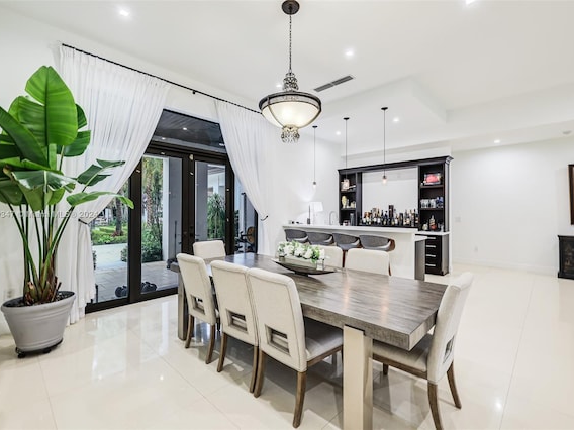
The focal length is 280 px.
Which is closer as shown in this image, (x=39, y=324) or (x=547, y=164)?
(x=39, y=324)

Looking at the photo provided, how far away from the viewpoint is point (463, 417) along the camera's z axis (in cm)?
188

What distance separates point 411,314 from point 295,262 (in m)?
1.20

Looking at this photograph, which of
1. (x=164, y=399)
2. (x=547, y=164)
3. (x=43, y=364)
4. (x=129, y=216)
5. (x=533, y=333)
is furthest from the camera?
(x=547, y=164)

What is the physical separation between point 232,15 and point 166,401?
3740 millimetres

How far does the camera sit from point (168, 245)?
4.68 metres

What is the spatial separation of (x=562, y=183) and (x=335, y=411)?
22.6 feet

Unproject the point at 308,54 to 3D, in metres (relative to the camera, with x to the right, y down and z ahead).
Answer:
(0.30, -2.18, 3.76)

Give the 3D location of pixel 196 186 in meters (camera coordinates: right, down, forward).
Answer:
(-1.60, -0.51, 4.97)

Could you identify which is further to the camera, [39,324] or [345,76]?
[345,76]

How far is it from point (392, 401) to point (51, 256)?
11.0ft

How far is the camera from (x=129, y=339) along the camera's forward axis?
3056 mm

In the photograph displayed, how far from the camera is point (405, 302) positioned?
1908 millimetres

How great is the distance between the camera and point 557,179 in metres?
5.77

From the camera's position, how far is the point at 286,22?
317 cm

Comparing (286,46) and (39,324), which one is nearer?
(39,324)

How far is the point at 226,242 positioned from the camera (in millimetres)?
5390

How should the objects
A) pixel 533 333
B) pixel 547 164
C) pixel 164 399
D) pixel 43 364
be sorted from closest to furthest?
pixel 164 399 < pixel 43 364 < pixel 533 333 < pixel 547 164

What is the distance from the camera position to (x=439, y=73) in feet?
13.9

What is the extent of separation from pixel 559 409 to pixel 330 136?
601 cm

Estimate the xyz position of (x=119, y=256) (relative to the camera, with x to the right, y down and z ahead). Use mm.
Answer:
(-2491, 624, 4204)

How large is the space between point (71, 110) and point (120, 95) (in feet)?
4.51

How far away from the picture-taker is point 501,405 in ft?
6.55
